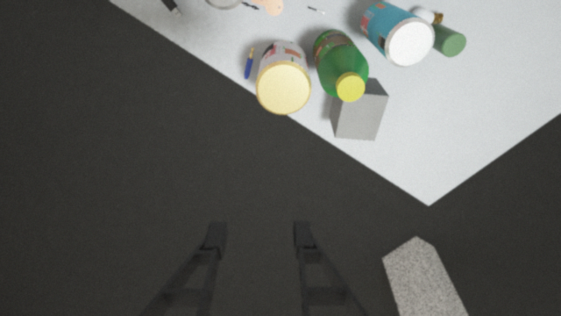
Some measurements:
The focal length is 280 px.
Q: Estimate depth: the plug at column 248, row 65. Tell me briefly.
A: The depth is 45.1 cm.
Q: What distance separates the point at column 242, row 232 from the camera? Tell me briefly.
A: It's about 164.1 cm away.
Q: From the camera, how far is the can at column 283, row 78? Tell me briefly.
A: Maybe 36.0 cm.
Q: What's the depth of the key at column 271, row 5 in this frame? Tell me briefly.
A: 40.7 cm.
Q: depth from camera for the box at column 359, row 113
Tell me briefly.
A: I'd say 42.5 cm.
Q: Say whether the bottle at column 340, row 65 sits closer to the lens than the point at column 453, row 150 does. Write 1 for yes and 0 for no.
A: 1
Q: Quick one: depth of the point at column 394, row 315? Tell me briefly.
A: The point at column 394, row 315 sits about 217.6 cm away.
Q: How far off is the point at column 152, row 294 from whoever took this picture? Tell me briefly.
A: 205.2 cm, roughly.
